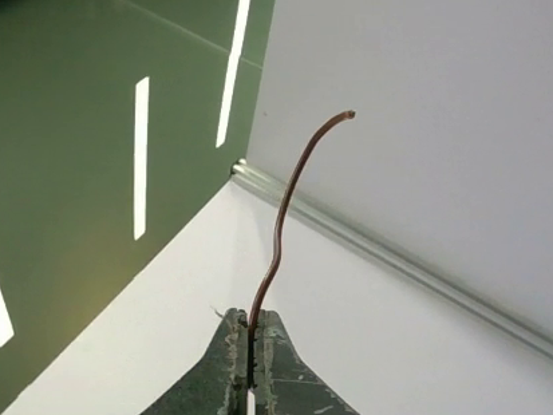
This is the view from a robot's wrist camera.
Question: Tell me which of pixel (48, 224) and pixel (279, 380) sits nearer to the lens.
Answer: Pixel (279, 380) sits closer.

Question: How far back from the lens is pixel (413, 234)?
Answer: It's 94.3cm away.

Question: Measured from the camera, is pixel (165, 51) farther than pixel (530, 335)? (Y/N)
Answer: Y

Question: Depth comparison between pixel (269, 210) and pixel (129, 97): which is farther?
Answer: Pixel (129, 97) is more distant.

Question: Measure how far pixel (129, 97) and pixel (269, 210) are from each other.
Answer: It comes to 60.7cm.

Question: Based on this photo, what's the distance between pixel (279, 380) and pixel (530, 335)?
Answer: Just about 92.9cm.

